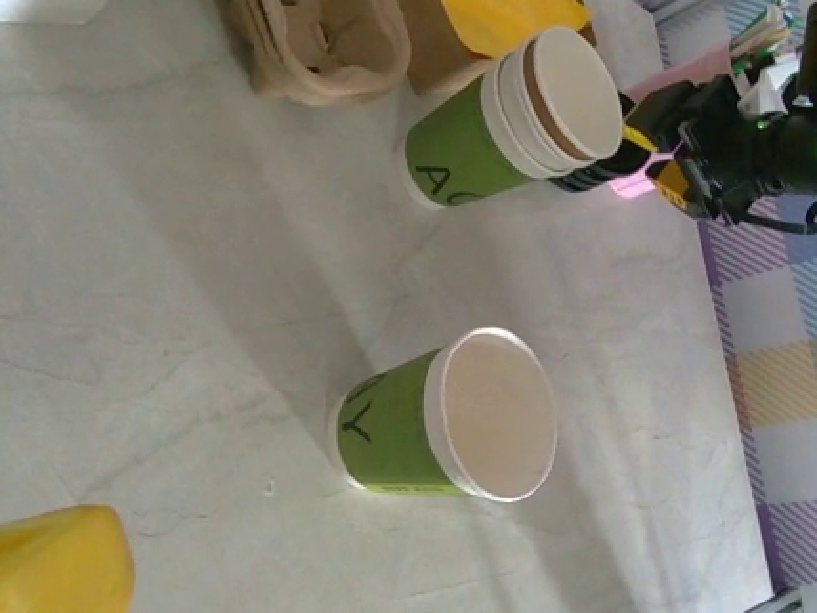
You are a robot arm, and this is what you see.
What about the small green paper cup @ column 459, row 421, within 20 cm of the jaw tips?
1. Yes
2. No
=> 2.
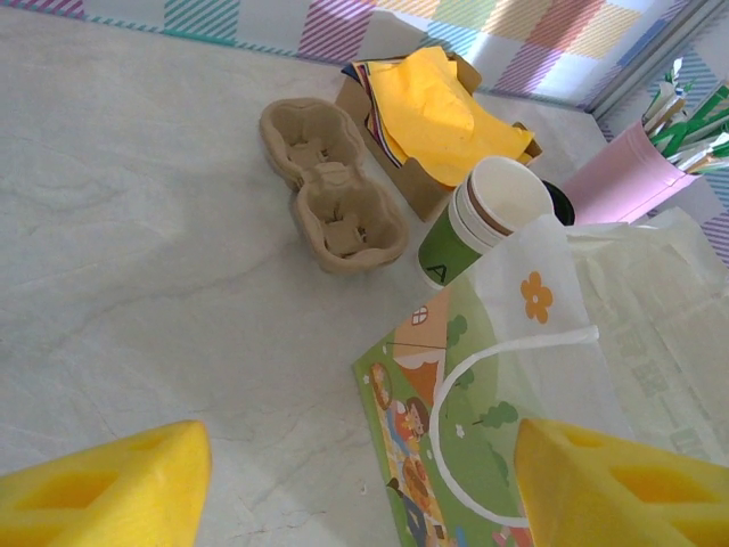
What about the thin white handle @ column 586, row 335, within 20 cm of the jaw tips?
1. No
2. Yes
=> 2.
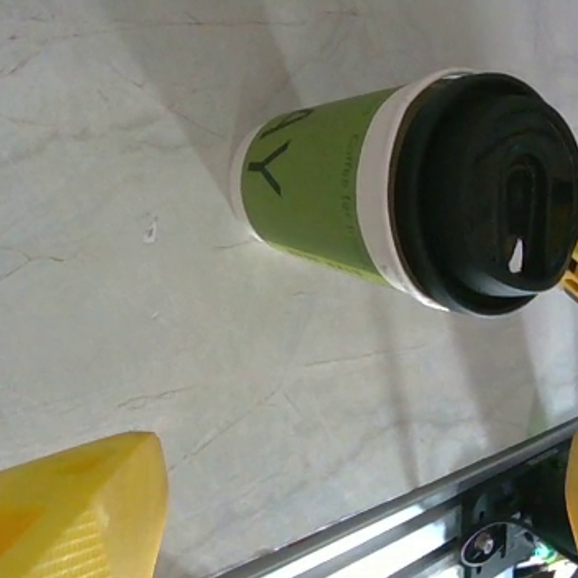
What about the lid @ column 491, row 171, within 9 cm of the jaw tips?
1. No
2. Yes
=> 1.
